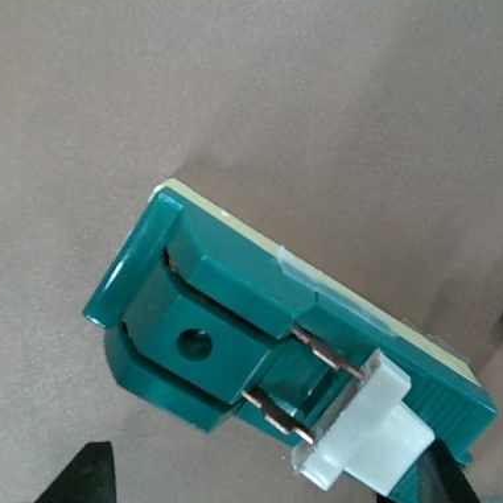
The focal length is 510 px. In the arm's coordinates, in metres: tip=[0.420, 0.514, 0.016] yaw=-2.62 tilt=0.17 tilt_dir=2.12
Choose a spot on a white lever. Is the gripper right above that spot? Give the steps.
White lever: at (363, 428)
Spot straight below the gripper: (267, 418)
Gap right in the picture ~ 0.027 m
Gap up in the picture ~ 0.025 m
Picture right, in the arm's axes = (cos(yaw), sin(yaw)) = (cos(-2.62), sin(-2.62)) = (-0.867, -0.498)
Picture up, in the arm's axes = (-sin(yaw), cos(yaw)) = (0.498, -0.867)
Move = gap right * picture right + gap up * picture up = 0.027 * (-0.867, -0.498) + 0.025 * (0.498, -0.867) = (-0.011, -0.035) m
Goal = tip + move = (0.420, 0.514) + (-0.011, -0.035) = (0.409, 0.479) m
Distance to move = sqrt((-0.011)**2 + (-0.035)**2) = 0.037 m
Lined up (within 0.02 m)? 0.037 >= 0.02, so no
